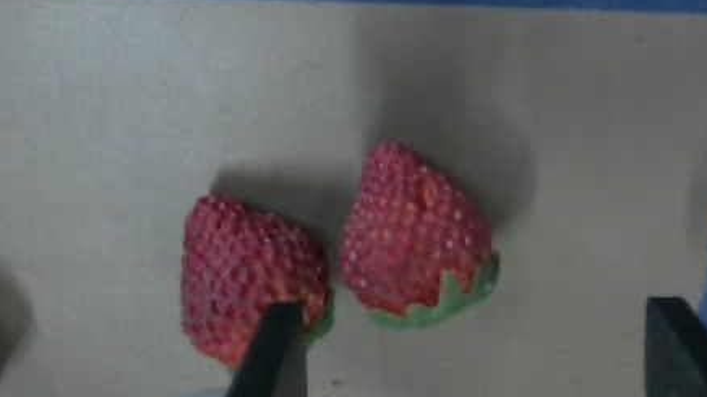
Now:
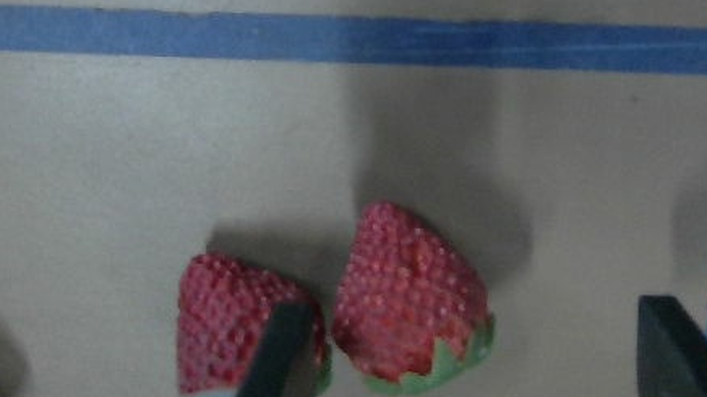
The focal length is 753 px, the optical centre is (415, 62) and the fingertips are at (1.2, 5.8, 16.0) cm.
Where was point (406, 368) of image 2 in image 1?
[413, 300]
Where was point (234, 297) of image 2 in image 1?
[238, 237]
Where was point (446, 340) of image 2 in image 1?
[452, 272]
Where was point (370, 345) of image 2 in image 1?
[377, 279]
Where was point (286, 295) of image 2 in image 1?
[289, 237]
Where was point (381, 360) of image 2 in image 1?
[388, 293]
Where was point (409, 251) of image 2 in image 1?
[415, 188]
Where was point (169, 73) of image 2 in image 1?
[177, 13]
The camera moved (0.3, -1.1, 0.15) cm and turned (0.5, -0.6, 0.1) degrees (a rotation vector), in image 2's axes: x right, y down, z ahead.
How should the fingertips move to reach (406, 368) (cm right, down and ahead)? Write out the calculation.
In image 1: (413, 300)
Lens distortion: small
Corrected for the turn = (413, 300) rotated by (-0.5, 0.6, -0.1) degrees = (421, 307)
Parallax in y = 307 - 368 = -61 px
Pixels from centre = 307 - 62 = 245 px
Depth = (focal length * move down - pixels from centre * move ahead) / parallax = (753 * (-1.1) - 245 * 0.15) / (-61) = (-828.3 - 36.75) / (-61) = -865.05 / (-61) = 14.2 cm
Right of the camera = (x - centre x) * depth / focal length = (406 - 415) * 14.2 / 753 = -0.2 cm
Down from the camera = (y - centre y) * depth / focal length = (368 - 62) * 14.2 / 753 = 5.8 cm
Offset = (right, down, depth) - fingertips = (-0.2, 5.8, 14.2) - (1.2, 5.8, 16.0) = (-1.4, 0.0, -1.8) cm
Between the fingers? yes
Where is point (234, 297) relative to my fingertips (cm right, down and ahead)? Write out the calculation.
In image 1: (238, 237)
Lens distortion: small
Corrected for the turn = (238, 237) rotated by (-0.5, 0.6, -0.1) degrees = (246, 244)
Parallax in y = 244 - 297 = -53 px
Pixels from centre = 244 - 62 = 182 px
Depth = (focal length * move down - pixels from centre * move ahead) / parallax = (753 * (-1.1) - 182 * 0.15) / (-53) = (-828.3 - 27.3) / (-53) = -855.6 / (-53) = 16.1 cm
Right of the camera = (x - centre x) * depth / focal length = (234 - 415) * 16.1 / 753 = -3.9 cm
Down from the camera = (y - centre y) * depth / focal length = (297 - 62) * 16.1 / 753 = 5.0 cm
Offset = (right, down, depth) - fingertips = (-3.9, 5.0, 16.1) - (1.2, 5.8, 16.0) = (-5.1, -0.8, 0.1) cm
Between the fingers? no
